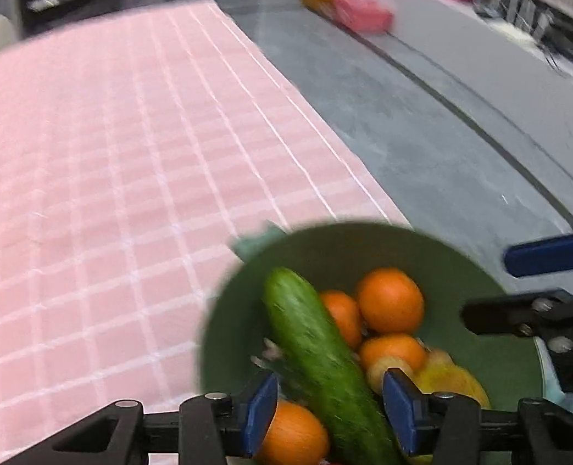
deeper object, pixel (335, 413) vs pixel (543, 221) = pixel (543, 221)
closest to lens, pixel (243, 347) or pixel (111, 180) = pixel (243, 347)
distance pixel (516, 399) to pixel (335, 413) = 11.2 cm
